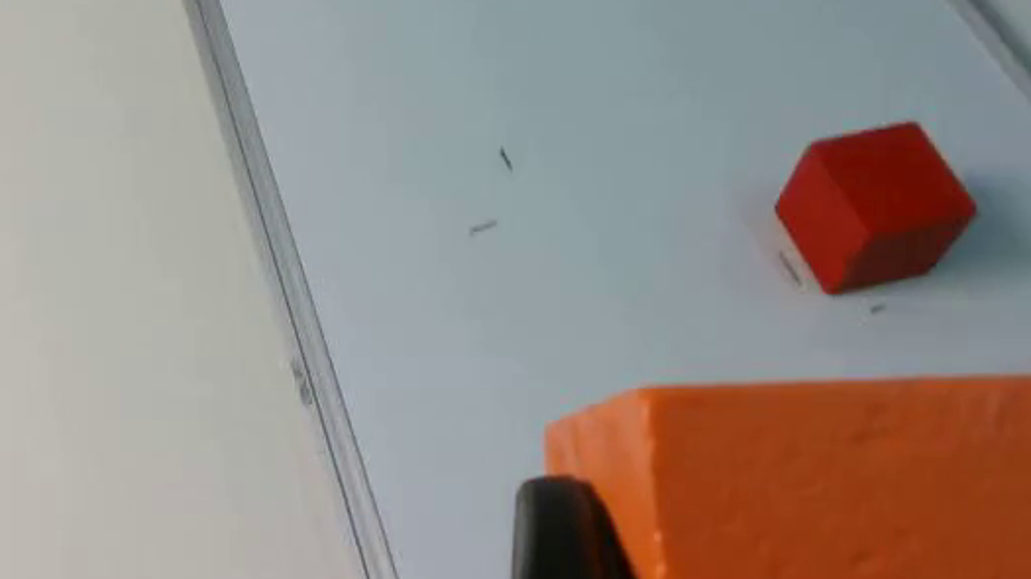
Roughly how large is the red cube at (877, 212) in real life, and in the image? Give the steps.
Real size ≈ 7.0 cm
Edge pixels: (833, 138), (915, 274)
Apparent size = √((915 - 833)² + (274 - 138)²) = 159 px
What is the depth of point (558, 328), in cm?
50.2
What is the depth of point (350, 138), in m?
0.558
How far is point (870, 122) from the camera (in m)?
0.576
